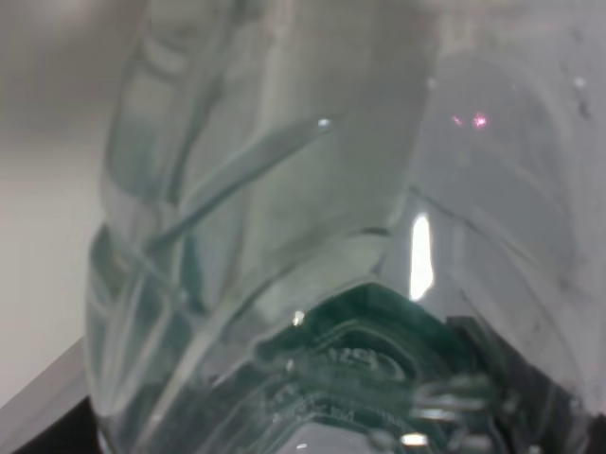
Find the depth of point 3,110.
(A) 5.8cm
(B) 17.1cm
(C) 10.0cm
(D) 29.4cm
(B)
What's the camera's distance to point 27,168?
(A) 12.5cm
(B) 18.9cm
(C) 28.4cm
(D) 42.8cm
(B)
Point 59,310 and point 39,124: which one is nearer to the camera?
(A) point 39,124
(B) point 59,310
(A)
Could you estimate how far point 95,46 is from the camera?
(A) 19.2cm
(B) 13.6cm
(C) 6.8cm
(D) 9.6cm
(A)
